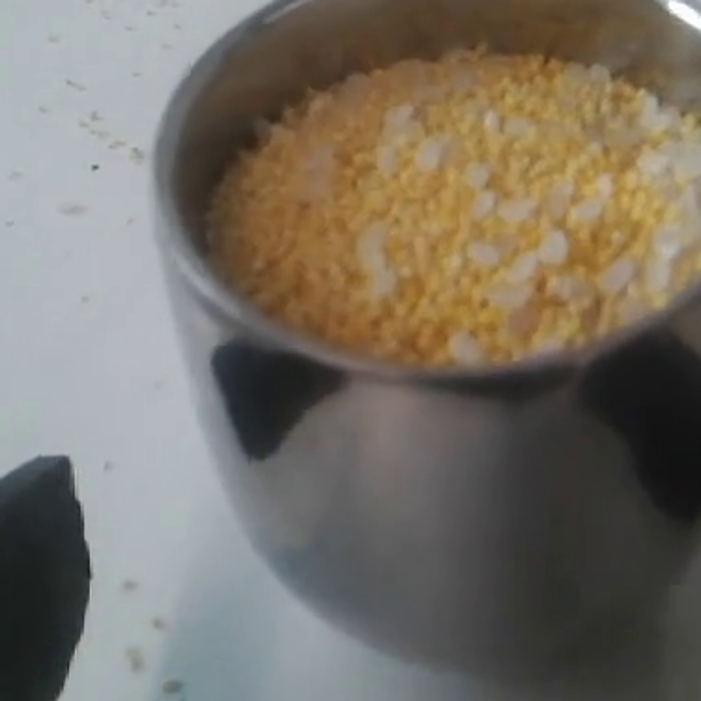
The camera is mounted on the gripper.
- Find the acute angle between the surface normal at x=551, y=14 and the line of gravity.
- 78°
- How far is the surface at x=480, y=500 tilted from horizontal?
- 84°
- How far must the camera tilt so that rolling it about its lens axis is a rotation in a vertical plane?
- 52°
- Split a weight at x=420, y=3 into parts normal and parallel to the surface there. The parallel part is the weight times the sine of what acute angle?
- 68°
